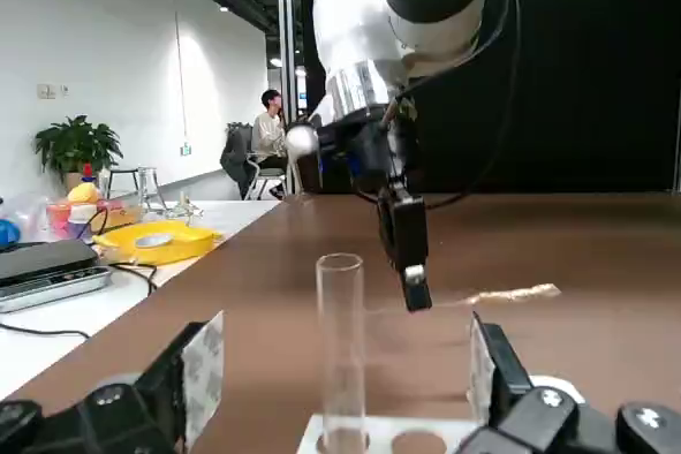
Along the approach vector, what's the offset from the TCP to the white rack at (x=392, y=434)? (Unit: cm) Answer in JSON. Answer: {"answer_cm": 3.4}
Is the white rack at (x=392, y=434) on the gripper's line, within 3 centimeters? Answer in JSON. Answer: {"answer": false}
